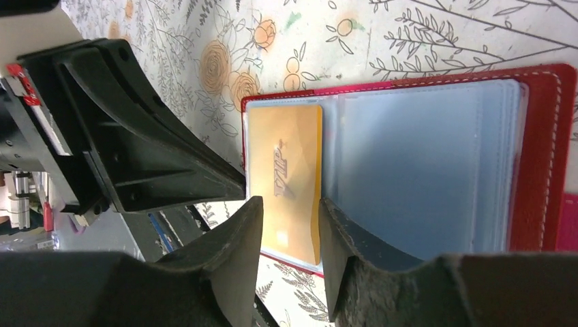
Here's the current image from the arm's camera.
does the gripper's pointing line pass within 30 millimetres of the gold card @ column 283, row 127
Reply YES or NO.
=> YES
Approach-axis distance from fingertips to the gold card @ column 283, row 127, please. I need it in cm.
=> 4.0 centimetres
